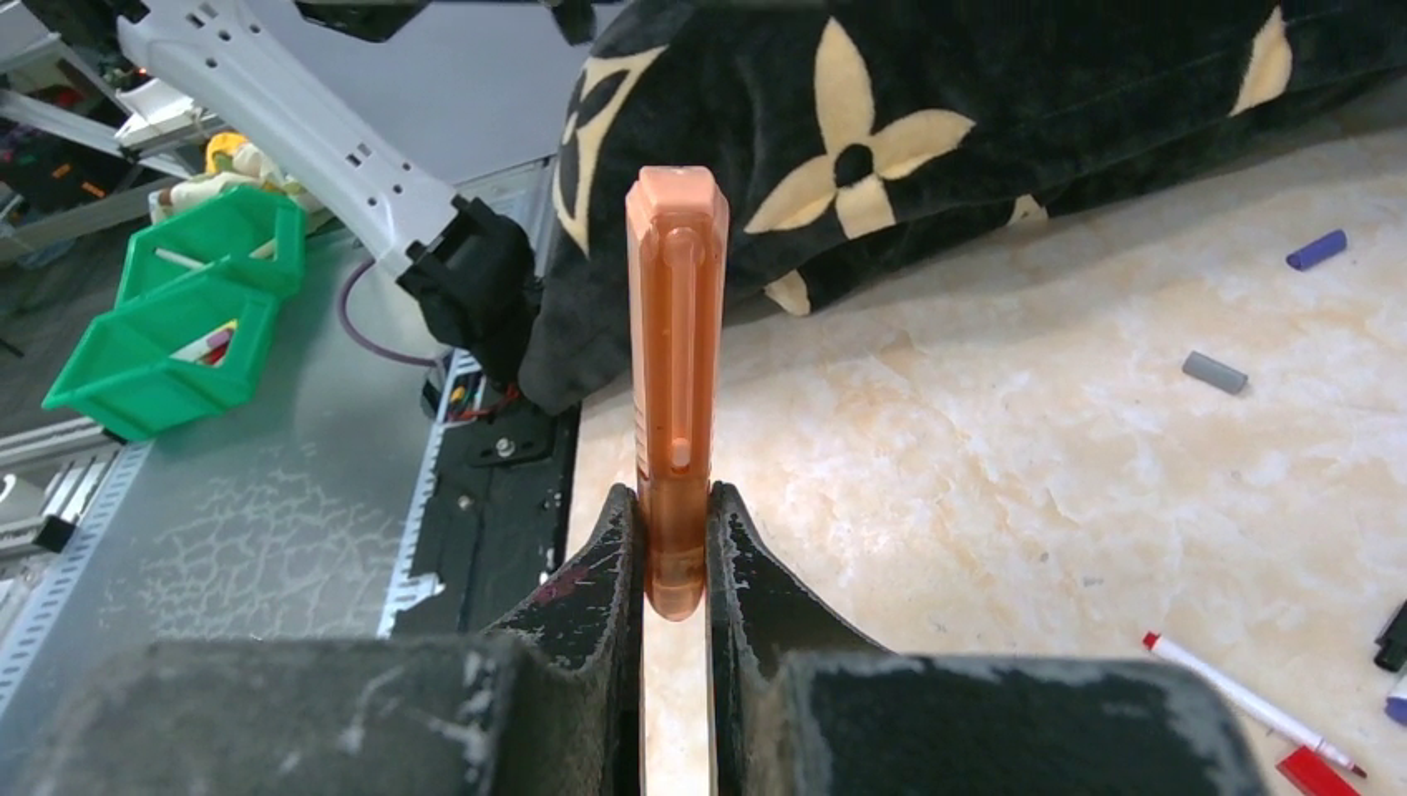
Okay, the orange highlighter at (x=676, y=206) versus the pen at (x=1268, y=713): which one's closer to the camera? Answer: The orange highlighter.
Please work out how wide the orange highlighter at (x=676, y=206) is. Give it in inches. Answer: 0.5 inches.
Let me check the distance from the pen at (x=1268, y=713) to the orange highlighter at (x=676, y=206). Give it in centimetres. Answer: 37.2 centimetres.
